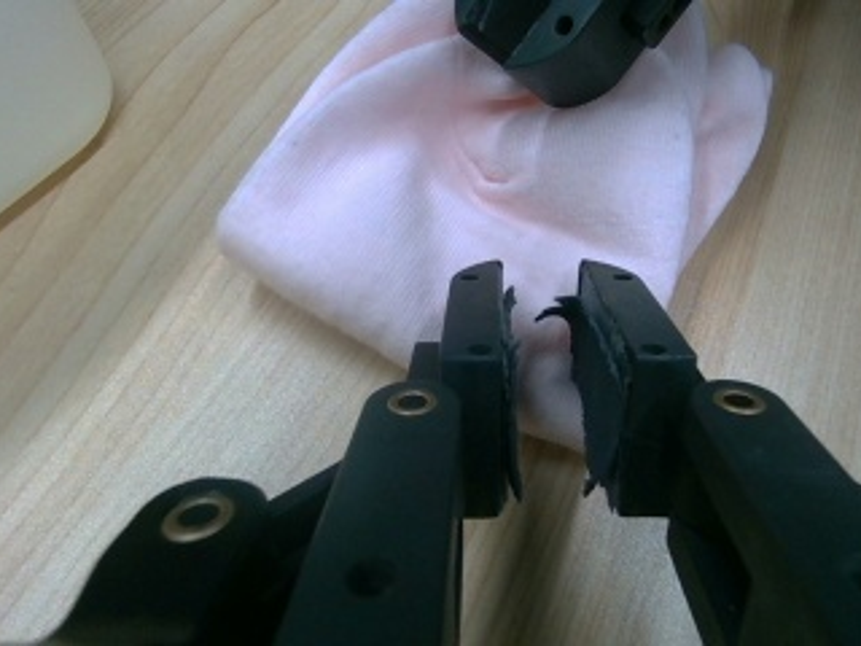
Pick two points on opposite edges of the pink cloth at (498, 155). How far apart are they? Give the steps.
Real size: about 7.7 cm
Edges: (335, 57), (684, 266)
Size in pixels = sqrt((684 - 335)^2 + (266 - 57)^2) = 407 px
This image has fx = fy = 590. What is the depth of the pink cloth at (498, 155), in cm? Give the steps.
Distance from the camera = focal length * real size / size in pixels = 590 * 7.7 / 407 = 11.2 cm
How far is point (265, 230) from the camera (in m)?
0.102
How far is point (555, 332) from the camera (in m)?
0.098
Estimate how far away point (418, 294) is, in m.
0.101
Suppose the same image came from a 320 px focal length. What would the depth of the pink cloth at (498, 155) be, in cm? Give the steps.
Distance from the camera = focal length * real size / size in pixels = 320 * 7.7 / 407 = 6.1 cm
